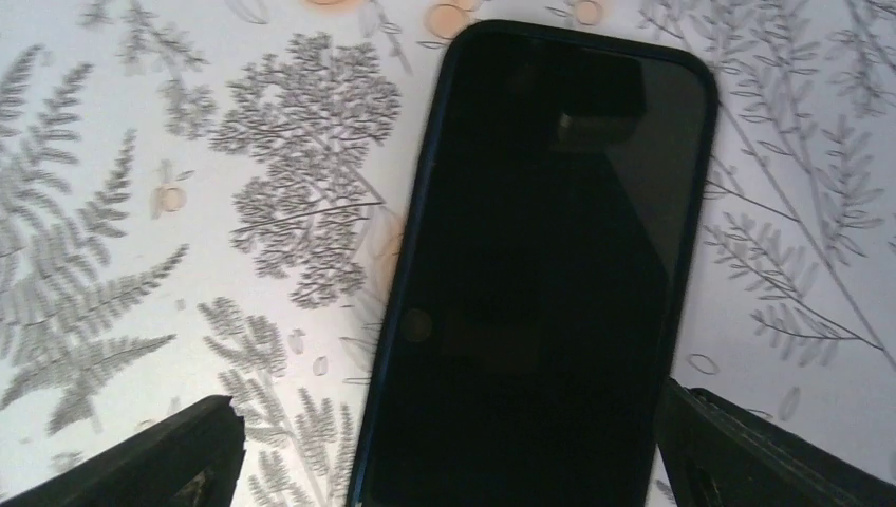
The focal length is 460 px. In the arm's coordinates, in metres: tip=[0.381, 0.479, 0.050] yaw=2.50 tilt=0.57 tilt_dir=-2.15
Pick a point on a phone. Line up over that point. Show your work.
Phone: at (530, 322)
Going straight down, the gripper lands at: (465, 393)
Error right in the picture ≈ 0.019 m
Error up in the picture ≈ 0.020 m
Picture right, in the arm's axes = (cos(yaw), sin(yaw)) = (cos(2.50), sin(2.50)) = (-0.801, 0.598)
Picture up, in the arm's axes = (-sin(yaw), cos(yaw)) = (-0.598, -0.801)
Move = error right × picture right + error up × picture up = 0.019 × (-0.801, 0.598) + 0.020 × (-0.598, -0.801) = (-0.027, -0.005) m
Goal = tip + move = (0.381, 0.479) + (-0.027, -0.005) = (0.354, 0.474) m
Distance to move = √((-0.027)² + (-0.005)²) = 0.027 m
Lined up before the move (within 0.02 m)? 0.027 ≥ 0.02, so no
